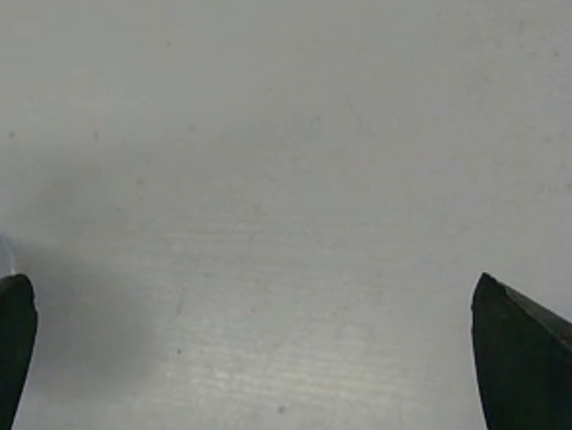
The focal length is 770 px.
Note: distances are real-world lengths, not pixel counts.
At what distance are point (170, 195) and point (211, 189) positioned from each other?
2.4 centimetres

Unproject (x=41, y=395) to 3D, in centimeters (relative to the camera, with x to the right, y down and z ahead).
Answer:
(-12.3, 9.1, 38.5)

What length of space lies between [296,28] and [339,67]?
39mm

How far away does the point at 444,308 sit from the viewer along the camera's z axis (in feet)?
1.10

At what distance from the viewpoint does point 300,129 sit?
396mm

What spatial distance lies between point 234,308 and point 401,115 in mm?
126

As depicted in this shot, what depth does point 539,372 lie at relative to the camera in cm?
11.1

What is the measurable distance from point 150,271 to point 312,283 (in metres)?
0.09

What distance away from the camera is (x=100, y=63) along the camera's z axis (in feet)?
1.51

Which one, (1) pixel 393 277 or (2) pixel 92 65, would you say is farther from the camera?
(2) pixel 92 65

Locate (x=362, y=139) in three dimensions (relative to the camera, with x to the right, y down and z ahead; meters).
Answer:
(0.038, -0.038, 0.382)

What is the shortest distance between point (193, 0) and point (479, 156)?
0.666ft

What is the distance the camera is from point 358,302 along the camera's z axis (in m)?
0.35

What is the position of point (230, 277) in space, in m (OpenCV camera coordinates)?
(-0.027, 0.031, 0.376)

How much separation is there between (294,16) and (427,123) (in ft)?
0.35

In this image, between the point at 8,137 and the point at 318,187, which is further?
the point at 8,137

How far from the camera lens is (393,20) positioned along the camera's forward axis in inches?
15.89

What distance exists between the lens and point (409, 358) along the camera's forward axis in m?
0.33

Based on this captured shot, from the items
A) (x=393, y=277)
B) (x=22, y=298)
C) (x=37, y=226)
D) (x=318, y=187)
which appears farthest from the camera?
(x=37, y=226)

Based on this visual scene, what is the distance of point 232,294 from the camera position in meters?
0.37

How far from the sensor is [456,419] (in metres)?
0.32

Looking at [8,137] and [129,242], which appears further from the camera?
[8,137]

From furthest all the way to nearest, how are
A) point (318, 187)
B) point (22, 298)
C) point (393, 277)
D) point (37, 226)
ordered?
1. point (37, 226)
2. point (318, 187)
3. point (393, 277)
4. point (22, 298)
